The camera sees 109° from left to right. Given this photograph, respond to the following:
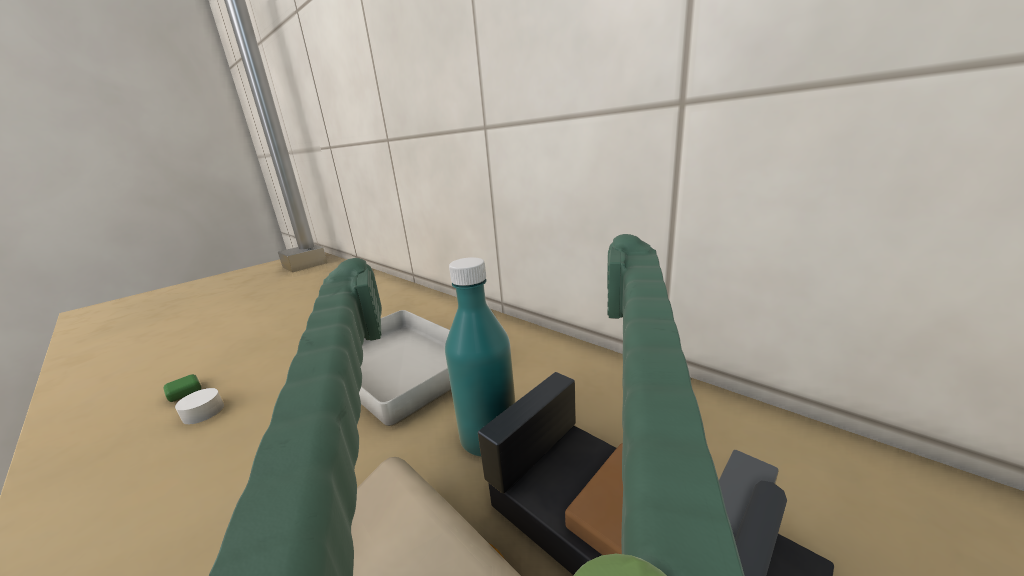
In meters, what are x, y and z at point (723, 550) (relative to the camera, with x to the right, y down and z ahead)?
(0.034, 0.042, 0.060)

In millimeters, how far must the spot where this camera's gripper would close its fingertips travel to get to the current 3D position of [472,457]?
235

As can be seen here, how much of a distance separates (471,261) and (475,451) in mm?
194

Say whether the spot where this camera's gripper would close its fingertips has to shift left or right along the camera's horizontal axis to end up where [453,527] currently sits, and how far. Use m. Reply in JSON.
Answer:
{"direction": "left", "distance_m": 0.026}

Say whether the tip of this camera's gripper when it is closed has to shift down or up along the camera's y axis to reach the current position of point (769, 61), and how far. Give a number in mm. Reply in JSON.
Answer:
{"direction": "up", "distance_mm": 191}

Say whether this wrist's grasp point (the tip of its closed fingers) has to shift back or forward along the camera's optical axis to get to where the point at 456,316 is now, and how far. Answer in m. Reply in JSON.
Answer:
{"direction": "forward", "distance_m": 0.111}

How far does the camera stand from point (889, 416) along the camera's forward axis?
347 millimetres

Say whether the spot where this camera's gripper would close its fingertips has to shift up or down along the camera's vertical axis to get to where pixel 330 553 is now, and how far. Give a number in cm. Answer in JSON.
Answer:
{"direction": "down", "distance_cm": 5.9}

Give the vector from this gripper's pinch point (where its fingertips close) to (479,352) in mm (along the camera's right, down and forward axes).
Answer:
(-17, 65, 100)

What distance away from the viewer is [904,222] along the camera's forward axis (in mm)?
300

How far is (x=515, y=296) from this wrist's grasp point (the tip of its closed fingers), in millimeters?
424

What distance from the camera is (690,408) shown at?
0.090 metres

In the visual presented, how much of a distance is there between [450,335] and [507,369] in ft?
0.209

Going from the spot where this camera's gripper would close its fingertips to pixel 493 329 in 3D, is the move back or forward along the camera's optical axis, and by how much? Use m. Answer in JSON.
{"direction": "forward", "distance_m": 0.109}

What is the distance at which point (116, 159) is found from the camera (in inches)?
46.14

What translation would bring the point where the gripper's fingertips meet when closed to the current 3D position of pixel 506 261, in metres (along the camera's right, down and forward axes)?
(0.002, -0.039, 0.410)

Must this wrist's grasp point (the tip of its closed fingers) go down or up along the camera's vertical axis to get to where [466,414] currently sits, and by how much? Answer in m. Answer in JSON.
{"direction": "down", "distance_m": 0.130}

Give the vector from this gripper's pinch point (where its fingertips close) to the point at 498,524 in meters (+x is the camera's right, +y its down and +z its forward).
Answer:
(0.001, 0.206, 0.078)

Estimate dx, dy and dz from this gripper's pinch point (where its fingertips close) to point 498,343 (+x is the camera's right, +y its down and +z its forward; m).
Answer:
(0.000, 0.059, 0.109)

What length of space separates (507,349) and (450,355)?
54mm
